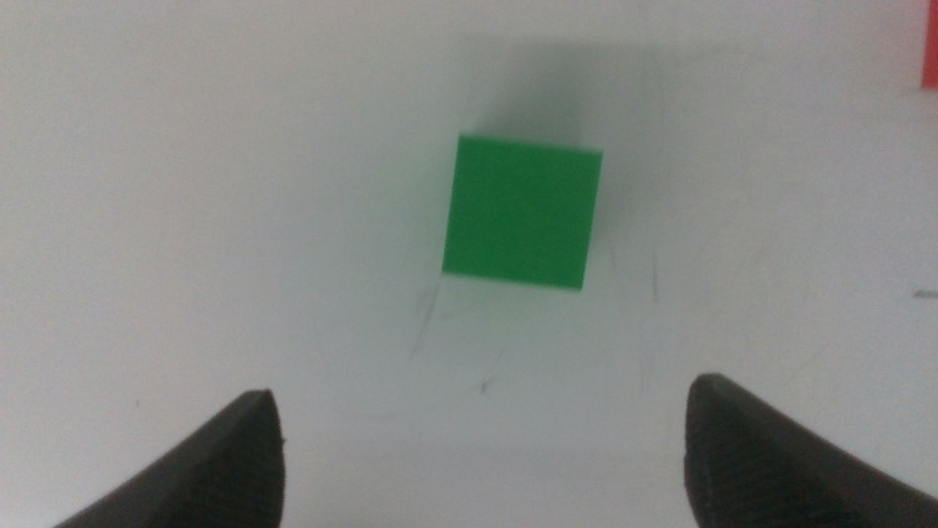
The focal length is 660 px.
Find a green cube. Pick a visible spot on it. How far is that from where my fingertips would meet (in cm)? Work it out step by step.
Where the fingertips would meet: pixel (490, 437), depth ≈ 11.9 cm
Green cube: pixel (525, 184), depth ≈ 22.9 cm
Ahead = object depth - fingertip depth = 22.9 - 11.9 = 11.0 cm
Right of the fingertips ≈ 1.6 cm
Down from the fingertips ≈ -5.9 cm
Distance = √(ahead² + right² + down²) = √(11.0² + 1.6² + (-5.9)²) = 12.6 cm
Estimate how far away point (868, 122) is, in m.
0.269
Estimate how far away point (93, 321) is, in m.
0.281
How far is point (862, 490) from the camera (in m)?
0.078
